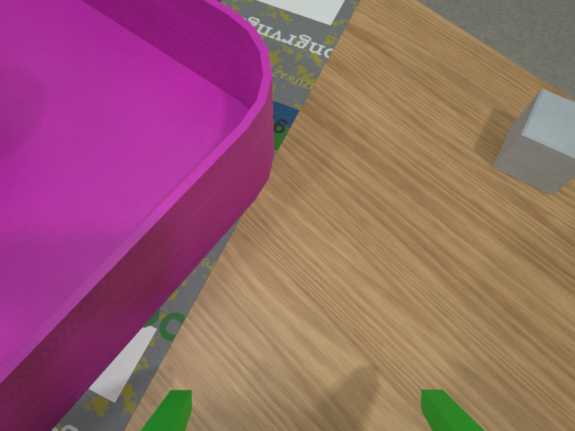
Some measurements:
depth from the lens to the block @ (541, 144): 204mm
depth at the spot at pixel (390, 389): 187mm
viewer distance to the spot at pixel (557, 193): 229mm
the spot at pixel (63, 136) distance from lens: 234mm
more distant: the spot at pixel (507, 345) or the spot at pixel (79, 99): the spot at pixel (79, 99)
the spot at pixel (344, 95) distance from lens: 253mm
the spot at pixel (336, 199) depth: 225mm
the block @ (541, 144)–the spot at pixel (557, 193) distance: 40mm
